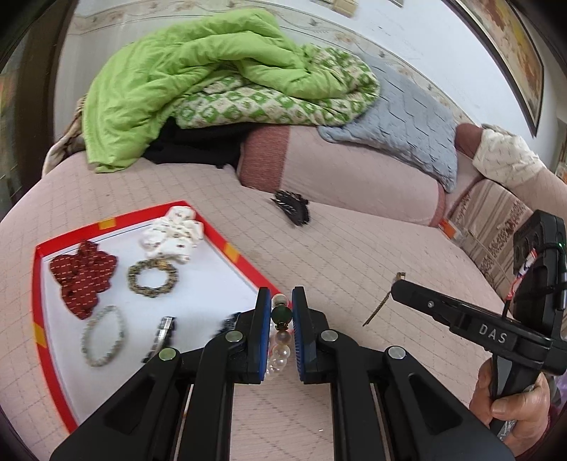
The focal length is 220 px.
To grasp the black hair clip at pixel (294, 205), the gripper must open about 4.9 centimetres.
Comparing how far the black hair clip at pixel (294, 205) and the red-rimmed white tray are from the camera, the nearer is the red-rimmed white tray.
